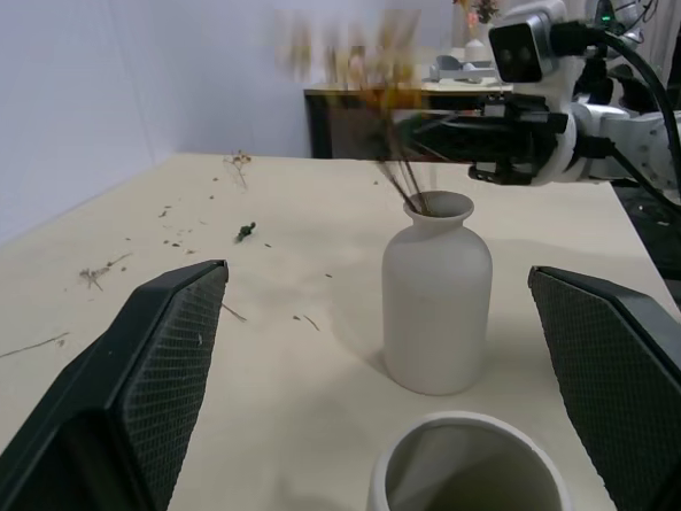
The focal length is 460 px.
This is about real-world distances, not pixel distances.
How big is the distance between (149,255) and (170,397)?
0.528 metres

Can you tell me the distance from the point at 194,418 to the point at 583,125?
0.350 meters

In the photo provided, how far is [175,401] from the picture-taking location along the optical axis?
7.4 centimetres

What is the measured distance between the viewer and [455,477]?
0.579 ft

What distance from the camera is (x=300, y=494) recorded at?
10.65 inches

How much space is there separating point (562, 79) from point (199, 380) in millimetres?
322

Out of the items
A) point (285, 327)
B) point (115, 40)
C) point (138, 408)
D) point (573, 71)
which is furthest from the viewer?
point (115, 40)

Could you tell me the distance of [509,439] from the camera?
6.57 inches

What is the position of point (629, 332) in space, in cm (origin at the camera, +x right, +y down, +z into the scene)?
(4.5, 1.2, 6.9)

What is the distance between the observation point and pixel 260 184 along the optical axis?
770 millimetres

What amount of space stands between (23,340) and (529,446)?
45.0 cm

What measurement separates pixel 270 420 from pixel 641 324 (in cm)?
29.3

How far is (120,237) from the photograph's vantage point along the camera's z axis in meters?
0.611

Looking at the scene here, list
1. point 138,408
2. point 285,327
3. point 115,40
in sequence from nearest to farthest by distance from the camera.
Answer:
point 138,408 < point 285,327 < point 115,40

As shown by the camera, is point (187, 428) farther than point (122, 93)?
No

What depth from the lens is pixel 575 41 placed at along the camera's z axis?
0.287 metres

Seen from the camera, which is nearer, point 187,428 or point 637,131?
point 187,428

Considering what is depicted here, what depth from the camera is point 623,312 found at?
0.072 metres

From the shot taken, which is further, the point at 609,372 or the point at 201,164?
the point at 201,164

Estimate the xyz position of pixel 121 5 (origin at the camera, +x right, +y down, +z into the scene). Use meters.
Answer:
(-0.353, -0.405, 0.723)

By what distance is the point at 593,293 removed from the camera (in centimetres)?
8.0

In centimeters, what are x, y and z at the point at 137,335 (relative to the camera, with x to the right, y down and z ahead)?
(-3.0, 1.2, 6.8)

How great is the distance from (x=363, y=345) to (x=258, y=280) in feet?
0.513
